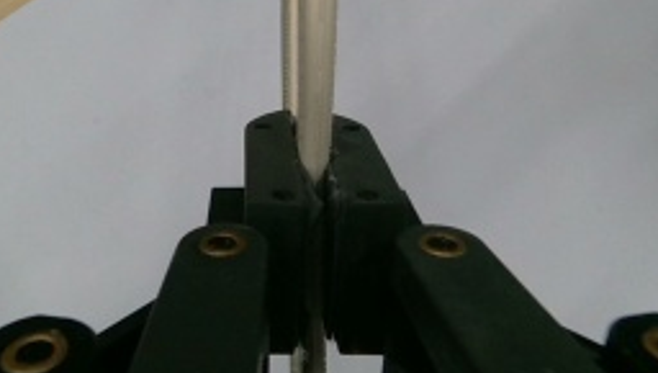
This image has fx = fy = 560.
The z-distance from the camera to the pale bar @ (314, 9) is 8.7 cm.
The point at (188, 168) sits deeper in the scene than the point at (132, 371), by 22.1 cm.
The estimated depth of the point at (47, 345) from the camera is 6.0 cm.
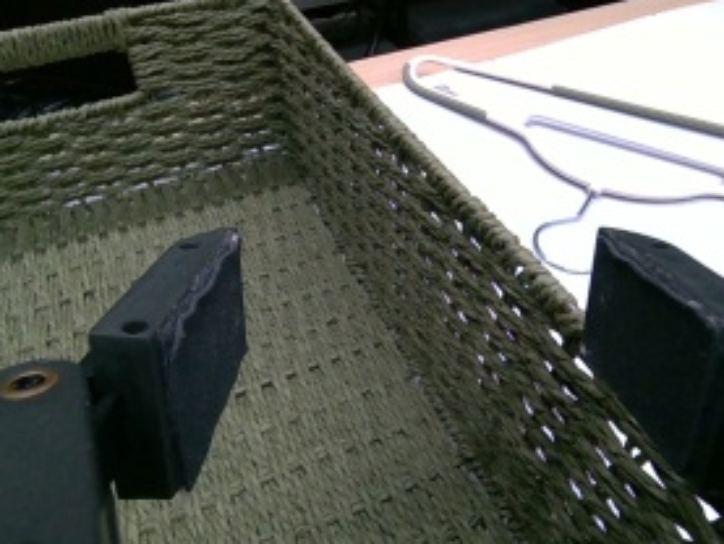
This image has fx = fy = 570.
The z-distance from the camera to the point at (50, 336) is 30.4 cm.
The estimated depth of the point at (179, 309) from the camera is 8.2 cm.
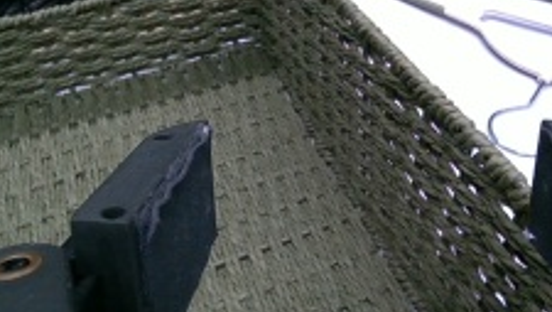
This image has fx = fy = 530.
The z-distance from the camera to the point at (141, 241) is 7.7 cm.
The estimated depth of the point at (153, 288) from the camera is 8.1 cm.
